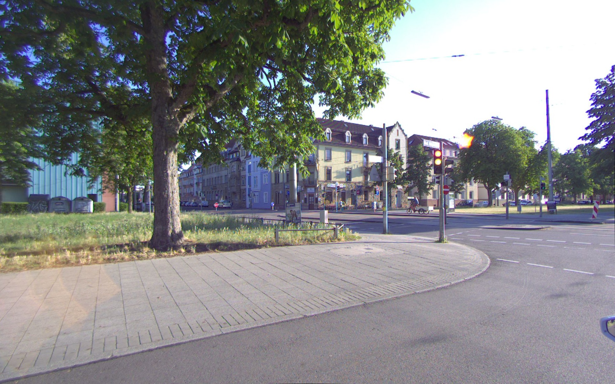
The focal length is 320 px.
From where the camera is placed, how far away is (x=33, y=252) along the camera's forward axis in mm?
6662

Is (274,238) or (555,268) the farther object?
(274,238)

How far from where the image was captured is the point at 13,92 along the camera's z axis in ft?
30.0

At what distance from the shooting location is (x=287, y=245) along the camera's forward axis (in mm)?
8424

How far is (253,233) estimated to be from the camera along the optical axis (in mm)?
10119

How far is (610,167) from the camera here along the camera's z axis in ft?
97.4

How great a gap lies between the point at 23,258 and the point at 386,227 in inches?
559

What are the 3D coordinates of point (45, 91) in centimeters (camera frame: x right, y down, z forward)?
(-793, -296, 947)

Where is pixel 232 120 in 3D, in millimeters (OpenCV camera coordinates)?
(-2973, -2706, 12086)

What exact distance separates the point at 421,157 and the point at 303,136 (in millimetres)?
41674

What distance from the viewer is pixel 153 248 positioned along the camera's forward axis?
7.40 m

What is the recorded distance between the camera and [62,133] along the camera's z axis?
11508mm

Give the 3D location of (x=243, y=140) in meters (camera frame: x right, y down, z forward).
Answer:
(-2.67, -2.08, 12.68)

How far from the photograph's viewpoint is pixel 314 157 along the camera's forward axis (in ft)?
183

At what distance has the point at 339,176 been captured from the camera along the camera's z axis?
5826 cm

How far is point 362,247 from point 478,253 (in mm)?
2984

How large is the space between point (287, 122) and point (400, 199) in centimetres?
5921

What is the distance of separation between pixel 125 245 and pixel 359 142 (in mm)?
56505

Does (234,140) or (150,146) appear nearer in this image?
(150,146)

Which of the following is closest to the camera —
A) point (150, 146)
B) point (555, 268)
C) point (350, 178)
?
point (555, 268)

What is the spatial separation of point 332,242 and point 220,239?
124 inches

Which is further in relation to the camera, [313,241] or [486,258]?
[313,241]

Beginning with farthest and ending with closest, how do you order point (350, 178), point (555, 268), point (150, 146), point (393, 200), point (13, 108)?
point (393, 200) > point (350, 178) > point (13, 108) > point (150, 146) > point (555, 268)
